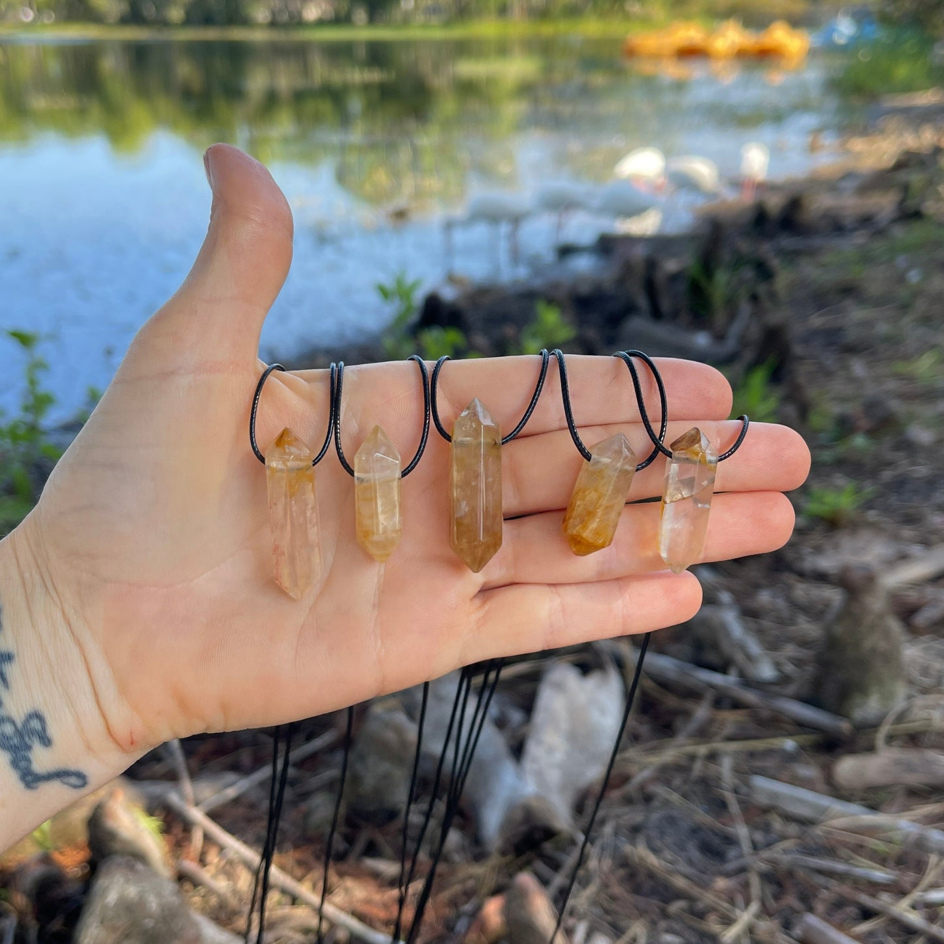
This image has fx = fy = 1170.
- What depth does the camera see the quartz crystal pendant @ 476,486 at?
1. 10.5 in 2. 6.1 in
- 1. 10.5 in
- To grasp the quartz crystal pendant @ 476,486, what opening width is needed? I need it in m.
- 0.012 m
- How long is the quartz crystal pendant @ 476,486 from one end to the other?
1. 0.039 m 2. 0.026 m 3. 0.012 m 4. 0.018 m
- 1. 0.039 m
